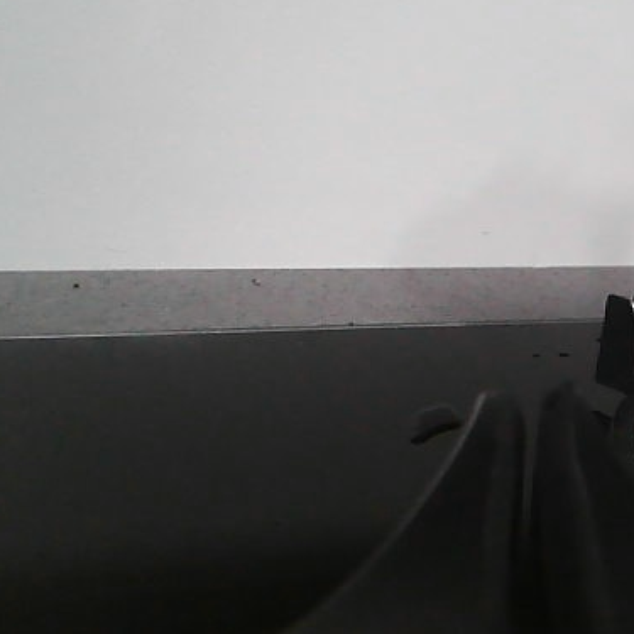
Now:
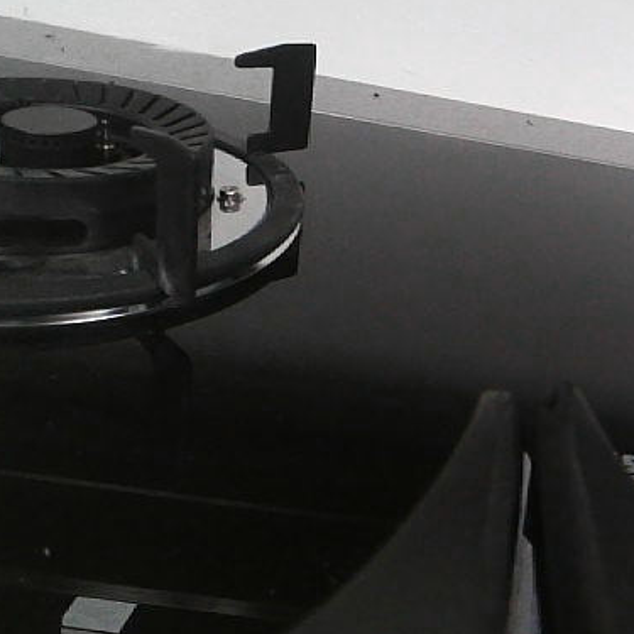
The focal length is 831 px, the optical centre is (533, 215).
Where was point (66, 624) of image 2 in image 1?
out of view
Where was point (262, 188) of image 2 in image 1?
out of view
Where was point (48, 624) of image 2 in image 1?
out of view
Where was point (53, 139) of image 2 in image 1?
out of view
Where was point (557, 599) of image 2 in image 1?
on the gripper
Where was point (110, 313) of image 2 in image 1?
out of view
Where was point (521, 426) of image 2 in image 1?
on the gripper
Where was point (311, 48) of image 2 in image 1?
out of view
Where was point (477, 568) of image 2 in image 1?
on the gripper
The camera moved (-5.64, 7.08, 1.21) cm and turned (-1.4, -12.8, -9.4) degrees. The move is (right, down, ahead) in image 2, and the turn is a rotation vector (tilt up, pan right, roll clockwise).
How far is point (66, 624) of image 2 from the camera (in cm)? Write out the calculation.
In image 1: out of view, so can't triangulate
Depth by eye: about 16.8 cm
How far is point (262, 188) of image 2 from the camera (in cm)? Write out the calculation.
In image 1: out of view, so can't triangulate
Depth by eye: about 35.0 cm
